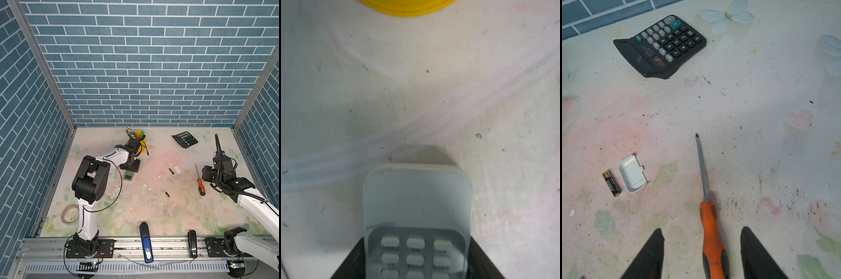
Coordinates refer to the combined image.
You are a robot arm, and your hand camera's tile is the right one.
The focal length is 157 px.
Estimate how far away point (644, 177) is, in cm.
25.6
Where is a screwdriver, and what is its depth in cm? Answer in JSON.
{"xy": [710, 224], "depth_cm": 20.1}
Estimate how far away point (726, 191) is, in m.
0.23
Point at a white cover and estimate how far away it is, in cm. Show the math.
Location: (632, 177)
Opposite edges: (626, 157), (639, 189)
Span in pixels = √((639 − 626)² + (189 − 157)²) = 35 px
True span ≈ 5.5 cm
Depth = focal length × true span ÷ span in pixels = 157 × 5.5 ÷ 35 = 24.7 cm
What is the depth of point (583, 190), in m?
0.27
